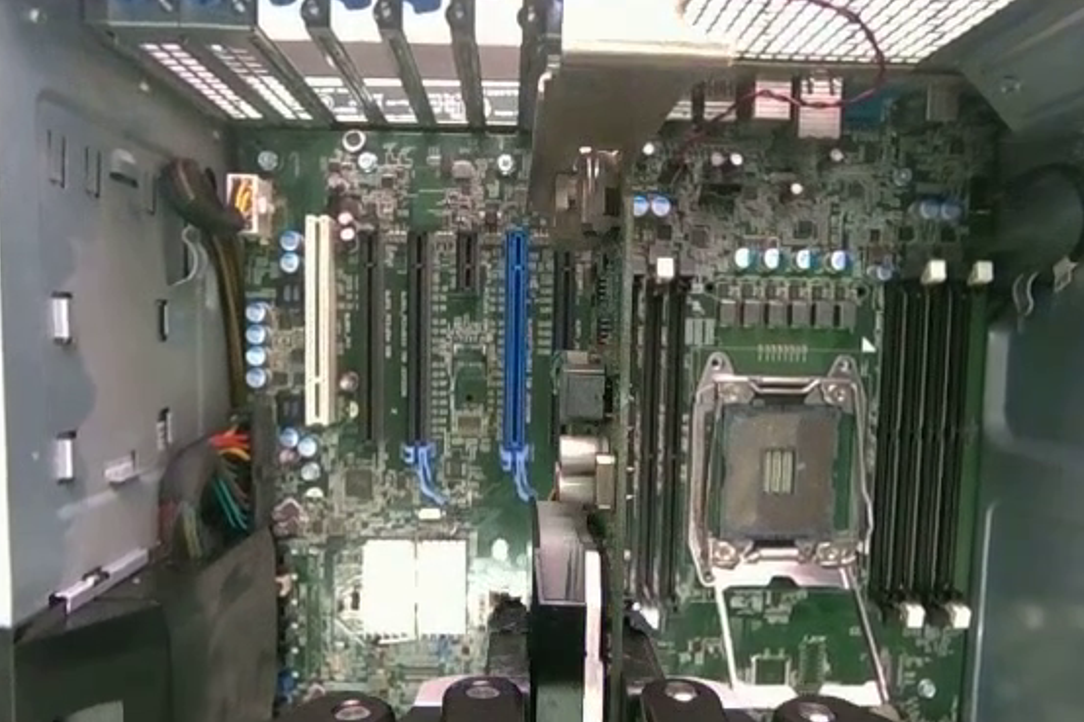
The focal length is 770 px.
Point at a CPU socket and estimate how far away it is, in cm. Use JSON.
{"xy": [777, 460], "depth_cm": 33.6}
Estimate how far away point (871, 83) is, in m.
0.31
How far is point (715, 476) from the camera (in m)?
0.34
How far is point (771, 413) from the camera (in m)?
0.33
